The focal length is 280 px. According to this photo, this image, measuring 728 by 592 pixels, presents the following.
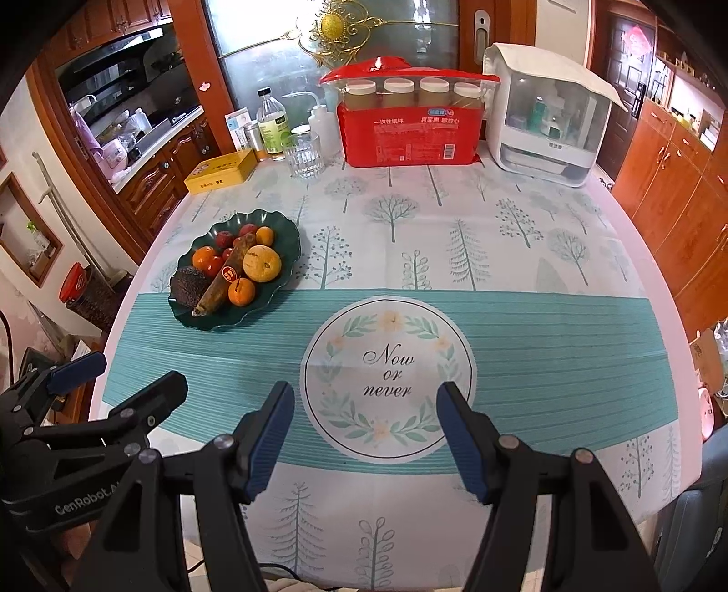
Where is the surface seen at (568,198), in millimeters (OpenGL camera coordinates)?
(443, 251, -449)

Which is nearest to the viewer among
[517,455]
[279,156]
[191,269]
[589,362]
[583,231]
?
[517,455]

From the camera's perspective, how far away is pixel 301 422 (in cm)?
29.0

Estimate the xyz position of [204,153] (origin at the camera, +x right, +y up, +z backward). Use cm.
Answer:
(-112.6, 112.3, -148.0)

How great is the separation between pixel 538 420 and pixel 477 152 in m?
0.590

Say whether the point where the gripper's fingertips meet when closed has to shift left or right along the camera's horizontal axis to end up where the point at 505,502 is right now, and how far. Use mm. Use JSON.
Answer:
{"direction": "right", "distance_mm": 37}

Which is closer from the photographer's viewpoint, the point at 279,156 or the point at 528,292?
the point at 528,292

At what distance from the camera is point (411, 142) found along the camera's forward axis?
0.471m

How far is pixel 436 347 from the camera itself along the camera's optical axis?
0.321 metres

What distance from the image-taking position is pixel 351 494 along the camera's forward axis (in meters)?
0.245

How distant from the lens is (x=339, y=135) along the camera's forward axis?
0.561 meters

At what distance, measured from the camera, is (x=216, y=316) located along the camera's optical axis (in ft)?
1.168

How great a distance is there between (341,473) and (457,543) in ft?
0.493

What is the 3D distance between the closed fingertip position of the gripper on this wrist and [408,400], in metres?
0.179

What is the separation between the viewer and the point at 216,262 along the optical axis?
1.277 feet

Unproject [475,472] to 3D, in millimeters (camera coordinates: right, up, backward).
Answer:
(36, -52, -76)

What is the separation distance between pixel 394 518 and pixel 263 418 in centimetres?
22.5

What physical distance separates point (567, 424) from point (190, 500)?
473 mm

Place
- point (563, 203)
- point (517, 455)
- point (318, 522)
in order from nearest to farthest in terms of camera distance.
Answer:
point (517, 455)
point (318, 522)
point (563, 203)

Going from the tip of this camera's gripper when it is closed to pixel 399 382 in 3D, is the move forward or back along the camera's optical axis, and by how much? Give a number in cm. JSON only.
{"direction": "forward", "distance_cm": 17.5}

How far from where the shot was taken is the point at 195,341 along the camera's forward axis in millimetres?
355

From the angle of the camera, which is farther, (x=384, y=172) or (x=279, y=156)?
(x=279, y=156)

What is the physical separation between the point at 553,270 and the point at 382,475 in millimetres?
379

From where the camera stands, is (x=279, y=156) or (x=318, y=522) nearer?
(x=318, y=522)

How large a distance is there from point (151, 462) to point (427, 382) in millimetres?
279

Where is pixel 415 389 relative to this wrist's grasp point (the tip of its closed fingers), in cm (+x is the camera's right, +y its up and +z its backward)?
(5.4, -4.7, -16.9)

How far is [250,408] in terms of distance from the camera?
30.0 cm
